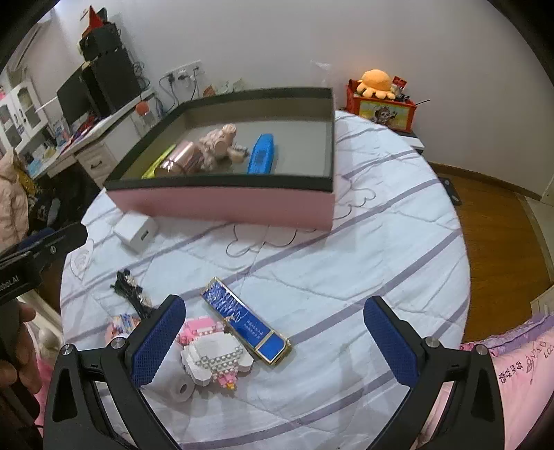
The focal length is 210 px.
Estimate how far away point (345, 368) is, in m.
0.120
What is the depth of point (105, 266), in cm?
20.1
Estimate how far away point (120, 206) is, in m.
0.239
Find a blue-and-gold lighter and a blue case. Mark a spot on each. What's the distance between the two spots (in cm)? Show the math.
Blue-and-gold lighter: pixel (260, 338), depth ≈ 13.2 cm
Blue case: pixel (260, 163), depth ≈ 23.1 cm
Difference across the image ≈ 15.1 cm
Depth difference = 23.1 − 13.2 = 9.9 cm
Straight-line distance = √(difference across the image² + depth difference²) = √(15.1² + 9.9²) = 18.1 cm
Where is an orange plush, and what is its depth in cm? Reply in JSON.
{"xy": [376, 81], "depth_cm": 68.8}
